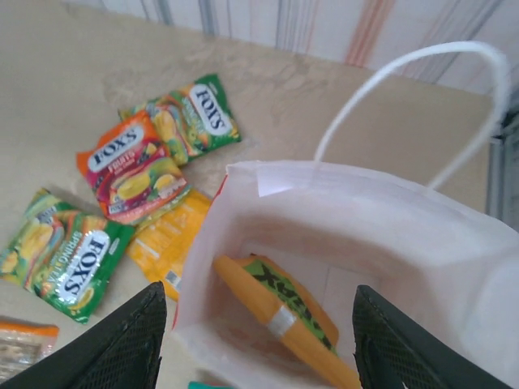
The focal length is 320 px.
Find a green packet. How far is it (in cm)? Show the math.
Position in the image: (63, 254)
Endpoints: (18, 231), (110, 276)
Apparent size = √((110 − 18)² + (276 − 231)²) = 102 px
True size ≈ 14.4 cm
Depth = focal length × true size / apparent size = 320 × 14.4 / 102 = 45.2 cm
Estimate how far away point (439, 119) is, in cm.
53.1
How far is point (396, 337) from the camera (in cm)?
6.7
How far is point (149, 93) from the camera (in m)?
0.545
